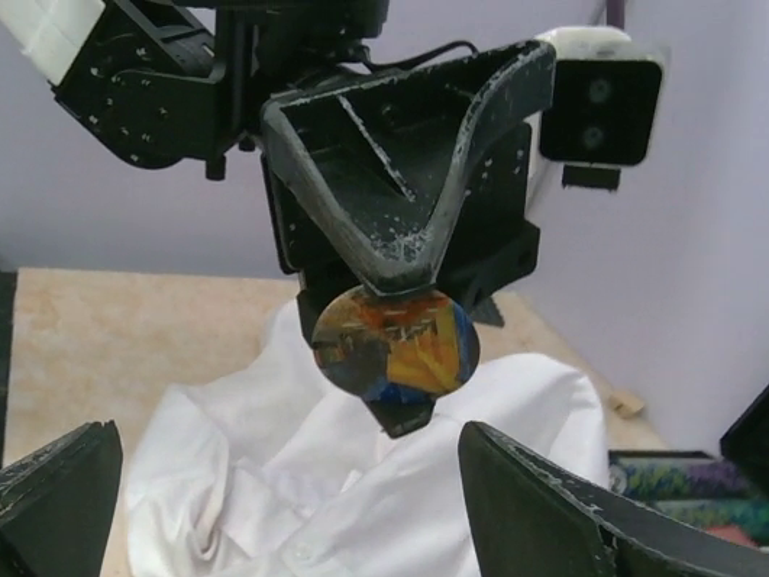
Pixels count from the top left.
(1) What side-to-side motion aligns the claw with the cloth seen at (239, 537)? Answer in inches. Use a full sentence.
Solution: In the left-right direction, the cloth seen at (239, 537) is displaced from the claw by 1.6 in left.
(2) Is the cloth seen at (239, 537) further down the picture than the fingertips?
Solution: Yes.
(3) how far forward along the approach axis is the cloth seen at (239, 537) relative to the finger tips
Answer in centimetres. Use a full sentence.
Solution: The gripper's remaining advance to be level with the cloth seen at (239, 537) is 10.6 cm.
